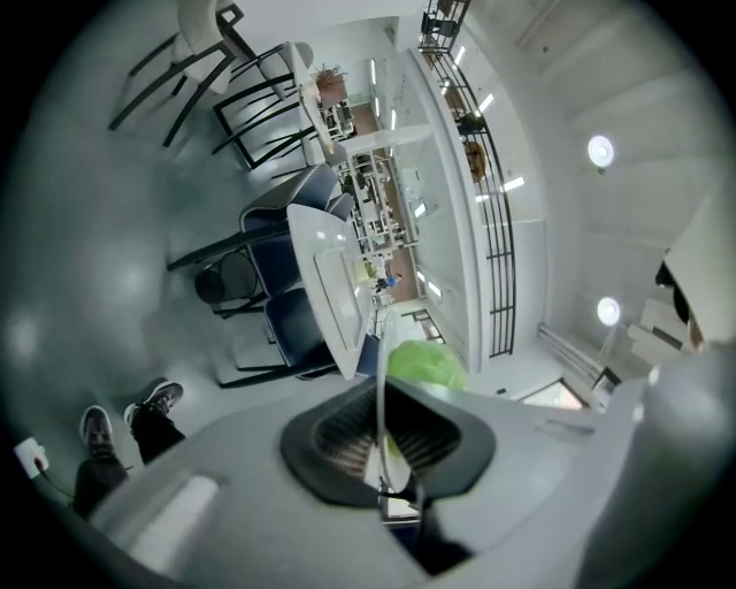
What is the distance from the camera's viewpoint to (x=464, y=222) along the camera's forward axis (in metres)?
3.053

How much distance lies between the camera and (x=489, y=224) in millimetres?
3152

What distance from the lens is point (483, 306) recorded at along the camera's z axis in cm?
342.5

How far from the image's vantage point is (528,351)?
11.839ft

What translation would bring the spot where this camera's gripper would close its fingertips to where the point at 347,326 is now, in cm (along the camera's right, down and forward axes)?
(-13.0, 9.5, 63.3)

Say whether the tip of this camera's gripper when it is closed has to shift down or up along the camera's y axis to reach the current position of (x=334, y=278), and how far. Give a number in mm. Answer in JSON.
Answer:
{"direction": "up", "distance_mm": 109}

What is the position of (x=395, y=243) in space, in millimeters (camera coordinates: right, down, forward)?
(370, -941, 3238)

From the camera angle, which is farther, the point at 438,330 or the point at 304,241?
the point at 438,330

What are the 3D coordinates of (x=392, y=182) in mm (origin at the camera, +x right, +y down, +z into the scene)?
(345, -2240, 3172)

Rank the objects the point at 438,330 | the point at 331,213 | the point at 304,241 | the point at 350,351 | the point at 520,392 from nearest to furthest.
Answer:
1. the point at 304,241
2. the point at 350,351
3. the point at 331,213
4. the point at 520,392
5. the point at 438,330

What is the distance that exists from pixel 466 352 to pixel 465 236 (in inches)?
113.61

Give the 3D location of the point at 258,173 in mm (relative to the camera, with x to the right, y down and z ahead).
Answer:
(-1203, -1222, 1364)

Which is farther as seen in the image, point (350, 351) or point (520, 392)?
point (520, 392)

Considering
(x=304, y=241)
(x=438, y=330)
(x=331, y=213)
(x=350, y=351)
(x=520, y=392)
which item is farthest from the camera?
(x=438, y=330)

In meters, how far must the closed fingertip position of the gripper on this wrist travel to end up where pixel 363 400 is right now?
0.032

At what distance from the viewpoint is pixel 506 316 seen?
3639 mm

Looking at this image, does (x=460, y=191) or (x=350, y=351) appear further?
(x=460, y=191)

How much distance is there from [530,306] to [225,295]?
17.947ft

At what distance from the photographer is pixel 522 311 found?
355.7cm

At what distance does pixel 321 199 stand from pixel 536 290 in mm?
5008

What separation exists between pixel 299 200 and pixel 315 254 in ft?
0.848

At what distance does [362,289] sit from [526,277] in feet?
13.734

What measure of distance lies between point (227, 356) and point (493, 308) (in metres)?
4.605

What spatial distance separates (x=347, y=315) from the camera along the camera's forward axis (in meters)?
0.774

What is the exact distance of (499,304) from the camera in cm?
357.1

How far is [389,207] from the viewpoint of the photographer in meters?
3.311

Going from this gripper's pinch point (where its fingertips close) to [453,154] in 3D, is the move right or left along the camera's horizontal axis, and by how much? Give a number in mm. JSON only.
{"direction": "right", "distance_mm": 1494}
